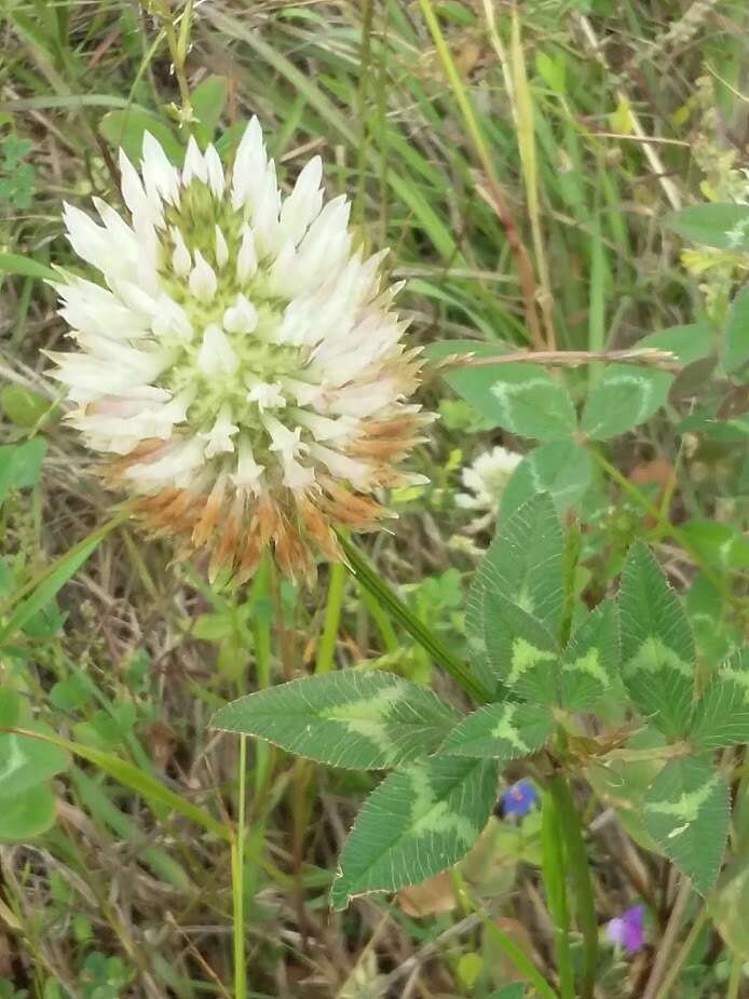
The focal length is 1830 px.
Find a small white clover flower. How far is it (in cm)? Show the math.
Location: (239, 358)
Edges: (151, 137), (313, 568)
Size in pixels = sqrt((313 - 151)^2 + (568 - 137)^2) = 460 px
Real size ≈ 4.8 cm
Distance from the camera = focal length * real size / size in pixels = 1830 * 4.8 / 460 = 19.1 cm
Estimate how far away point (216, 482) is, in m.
0.194
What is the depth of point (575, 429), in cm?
23.9
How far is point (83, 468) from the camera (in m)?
0.293
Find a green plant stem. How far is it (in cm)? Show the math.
Location: (410, 621)
Edges: (337, 532), (486, 701)
Size in pixels = sqrt((486 - 337)^2 + (701 - 532)^2) = 225 px
Real size ≈ 2.5 cm
Distance from the camera = focal length * real size / size in pixels = 1830 * 2.5 / 225 = 20.3 cm
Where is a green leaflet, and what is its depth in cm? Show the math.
Location: (344, 719)
Edges: (217, 715), (459, 719)
Size in pixels = sqrt((459 - 217)^2 + (719 - 715)^2) = 242 px
Real size ≈ 2.6 cm
Distance from the camera = focal length * real size / size in pixels = 1830 * 2.6 / 242 = 19.7 cm
